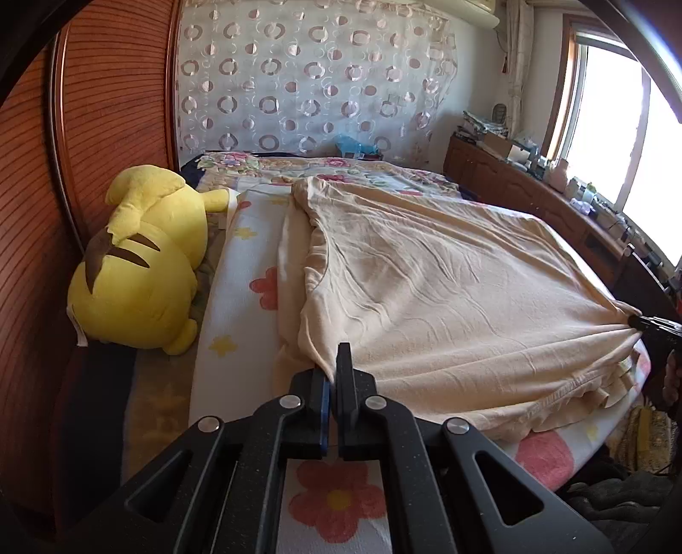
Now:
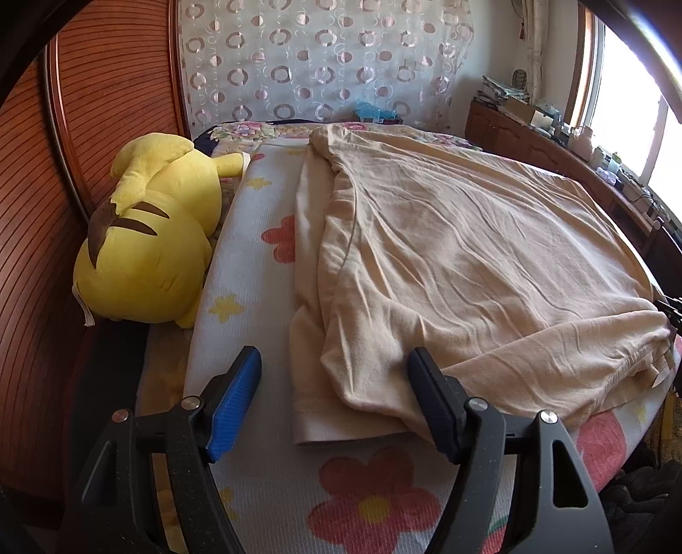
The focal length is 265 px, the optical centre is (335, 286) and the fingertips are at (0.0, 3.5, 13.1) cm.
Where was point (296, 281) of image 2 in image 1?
[279, 325]
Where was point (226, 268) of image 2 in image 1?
[221, 312]
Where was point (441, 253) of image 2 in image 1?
[395, 301]
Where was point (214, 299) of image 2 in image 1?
[212, 338]
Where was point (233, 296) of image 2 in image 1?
[228, 337]
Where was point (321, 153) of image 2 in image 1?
[301, 206]
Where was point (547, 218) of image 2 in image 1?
[503, 262]
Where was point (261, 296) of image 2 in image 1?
[251, 337]
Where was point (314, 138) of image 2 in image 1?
[296, 190]
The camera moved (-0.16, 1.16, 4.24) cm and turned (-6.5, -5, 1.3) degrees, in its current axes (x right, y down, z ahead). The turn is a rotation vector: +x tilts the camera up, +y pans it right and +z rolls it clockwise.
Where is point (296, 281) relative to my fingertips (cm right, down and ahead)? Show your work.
Match in image 1: (279, 325)
Lens distortion: too large to triangulate
Estimated depth: about 14.9 cm
Right of the camera = (x - centre x) * depth / focal length = (296 - 335) * 14.9 / 265 = -2.2 cm
Down from the camera = (y - centre y) * depth / focal length = (281 - 286) * 14.9 / 265 = -0.3 cm
From the fingertips = (right, down, depth) - fingertips = (-2.2, -0.3, 14.9) - (0.0, 3.5, 13.1) = (-2.2, -3.8, 1.8) cm
Between the fingers? no
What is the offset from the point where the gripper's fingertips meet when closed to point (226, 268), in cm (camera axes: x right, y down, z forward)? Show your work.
Match in image 1: (221, 312)
Lens distortion: too large to triangulate
Estimated depth: about 16.3 cm
Right of the camera: about -7.1 cm
Down from the camera: about -1.2 cm
From the fingertips = (right, down, depth) - fingertips = (-7.1, -1.2, 16.3) - (0.0, 3.5, 13.1) = (-7.1, -4.7, 3.2) cm
Between the fingers? no
